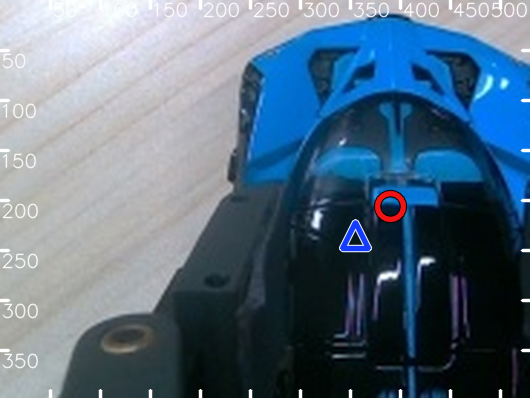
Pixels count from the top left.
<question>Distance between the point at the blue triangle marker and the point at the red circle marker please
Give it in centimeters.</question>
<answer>The distance separating the point at the blue triangle marker and the point at the red circle marker is roughly 0.7 cm.</answer>
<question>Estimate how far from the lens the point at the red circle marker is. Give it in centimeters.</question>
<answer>Seen from the camera, the point at the red circle marker lies at a depth of 9.3 cm.</answer>
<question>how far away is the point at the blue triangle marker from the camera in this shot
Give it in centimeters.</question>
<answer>Along the camera's viewing axis, the point at the blue triangle marker is 9.2 cm out.</answer>
